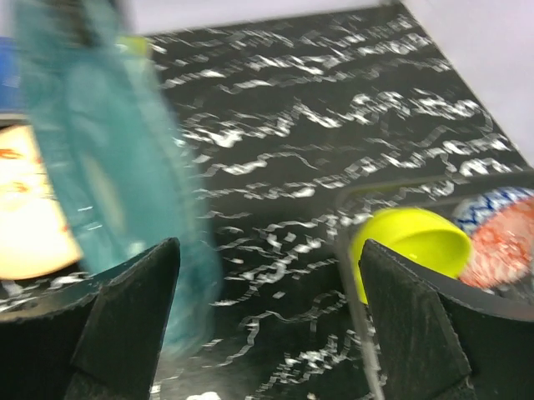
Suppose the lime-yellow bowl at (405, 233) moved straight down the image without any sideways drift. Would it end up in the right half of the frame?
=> yes
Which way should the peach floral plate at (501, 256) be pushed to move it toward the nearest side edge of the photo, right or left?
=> right
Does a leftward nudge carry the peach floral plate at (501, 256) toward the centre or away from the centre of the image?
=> toward the centre
